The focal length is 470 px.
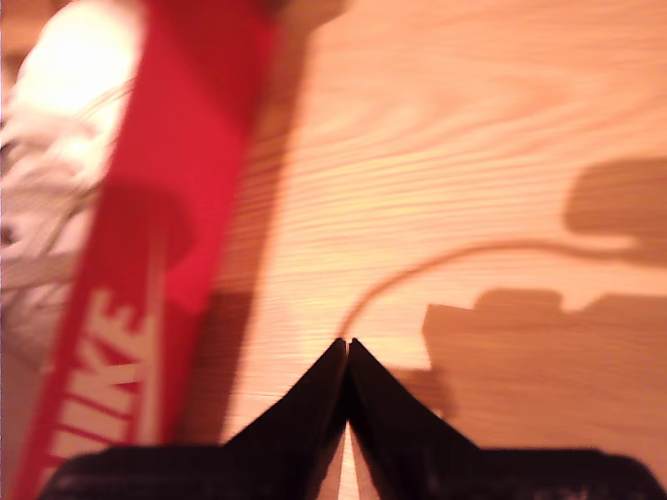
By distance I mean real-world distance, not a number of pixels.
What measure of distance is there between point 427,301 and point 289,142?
0.321 feet

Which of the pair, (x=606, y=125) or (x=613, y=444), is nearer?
(x=613, y=444)

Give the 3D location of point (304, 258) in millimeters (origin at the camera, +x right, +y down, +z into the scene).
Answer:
(-15, 4, 205)

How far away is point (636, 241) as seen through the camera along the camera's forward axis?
0.562 feet

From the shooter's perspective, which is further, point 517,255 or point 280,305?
point 280,305

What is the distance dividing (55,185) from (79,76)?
0.190 feet

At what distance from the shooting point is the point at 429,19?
21.5 centimetres

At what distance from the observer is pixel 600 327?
0.168m

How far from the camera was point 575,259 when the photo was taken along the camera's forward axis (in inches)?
6.90

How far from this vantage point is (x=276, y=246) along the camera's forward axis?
21.0 cm

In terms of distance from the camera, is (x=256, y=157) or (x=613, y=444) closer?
(x=613, y=444)

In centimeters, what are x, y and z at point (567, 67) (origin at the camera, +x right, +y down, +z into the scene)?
(9.2, -7.4, 19.3)

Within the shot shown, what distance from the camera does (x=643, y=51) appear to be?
0.186 meters

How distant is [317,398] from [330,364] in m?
0.018

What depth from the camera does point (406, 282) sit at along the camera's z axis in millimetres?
191

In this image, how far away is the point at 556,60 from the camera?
0.640 ft

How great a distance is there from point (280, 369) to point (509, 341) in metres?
0.091
